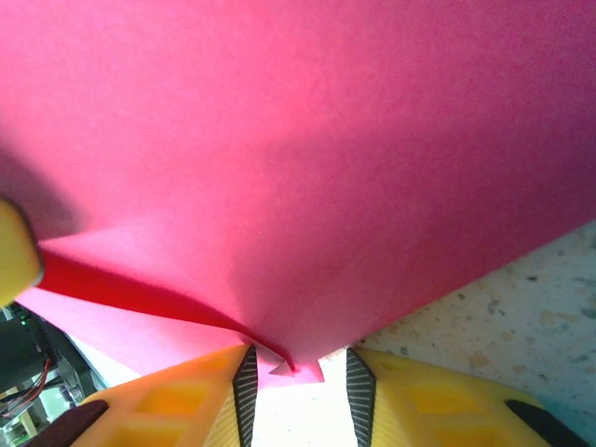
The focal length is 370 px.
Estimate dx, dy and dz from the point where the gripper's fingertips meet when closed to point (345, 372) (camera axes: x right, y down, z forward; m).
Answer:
(0.011, 0.003, 0.001)

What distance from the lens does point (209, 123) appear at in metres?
0.061

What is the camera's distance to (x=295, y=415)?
12.0cm

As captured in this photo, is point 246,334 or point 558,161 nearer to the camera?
point 558,161

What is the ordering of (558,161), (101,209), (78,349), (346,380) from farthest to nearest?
(78,349) > (346,380) > (101,209) > (558,161)

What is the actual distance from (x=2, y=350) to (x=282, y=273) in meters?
0.387

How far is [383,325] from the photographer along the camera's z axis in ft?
0.266

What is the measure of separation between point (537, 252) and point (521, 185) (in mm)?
12

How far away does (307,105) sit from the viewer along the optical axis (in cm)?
5.5

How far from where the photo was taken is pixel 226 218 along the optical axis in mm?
73

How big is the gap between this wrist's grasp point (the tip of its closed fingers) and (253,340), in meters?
0.015

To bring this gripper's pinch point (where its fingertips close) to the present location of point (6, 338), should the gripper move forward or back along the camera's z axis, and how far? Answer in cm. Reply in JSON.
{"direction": "forward", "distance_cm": 24.7}

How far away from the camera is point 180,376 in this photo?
0.071 m

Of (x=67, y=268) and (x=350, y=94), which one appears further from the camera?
(x=67, y=268)

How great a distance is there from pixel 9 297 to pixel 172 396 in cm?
3.2

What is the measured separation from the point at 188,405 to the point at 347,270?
0.040 metres

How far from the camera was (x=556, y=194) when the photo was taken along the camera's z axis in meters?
0.051

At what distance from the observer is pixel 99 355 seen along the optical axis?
0.273 metres

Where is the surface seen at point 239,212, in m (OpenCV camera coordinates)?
(-0.012, -0.003, 0.071)

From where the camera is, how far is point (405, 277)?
0.232 feet

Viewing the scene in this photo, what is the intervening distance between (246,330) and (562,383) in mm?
68

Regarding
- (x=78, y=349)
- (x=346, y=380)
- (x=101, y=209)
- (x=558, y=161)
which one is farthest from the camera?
(x=78, y=349)

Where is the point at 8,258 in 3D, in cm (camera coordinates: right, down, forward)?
(-4.5, 0.5, 5.6)

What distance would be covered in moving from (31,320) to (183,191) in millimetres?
386

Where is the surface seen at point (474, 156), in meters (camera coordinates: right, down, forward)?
(0.026, -0.010, 0.053)

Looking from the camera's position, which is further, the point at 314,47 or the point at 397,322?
the point at 397,322

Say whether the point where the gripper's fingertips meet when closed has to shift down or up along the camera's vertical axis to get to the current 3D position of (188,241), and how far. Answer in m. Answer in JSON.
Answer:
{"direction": "up", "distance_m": 0.032}
